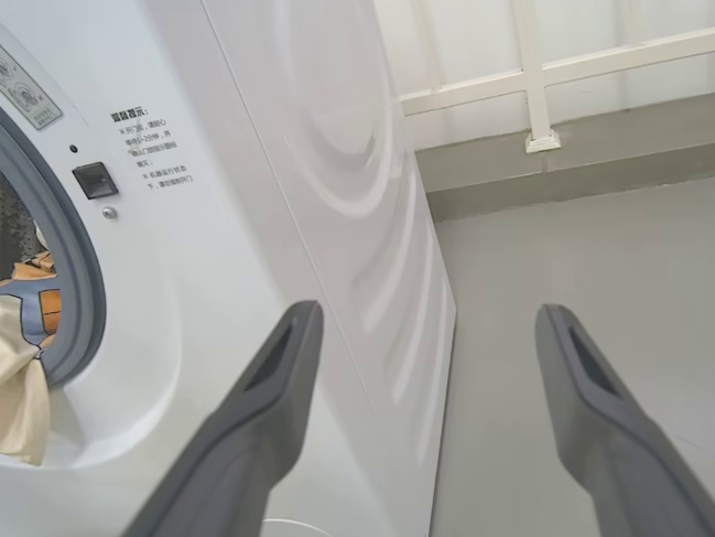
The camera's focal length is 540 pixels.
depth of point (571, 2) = 95 centimeters
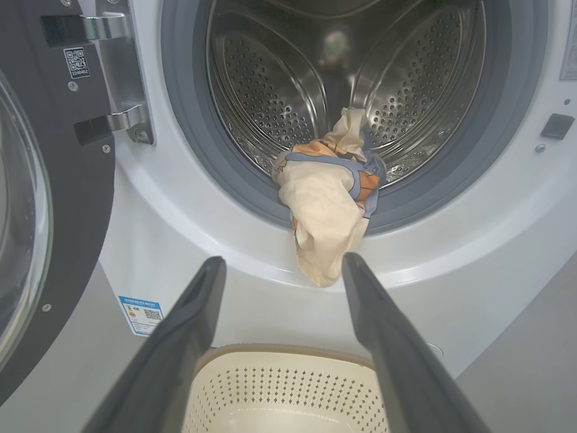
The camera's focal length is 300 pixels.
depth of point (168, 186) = 33 centimeters
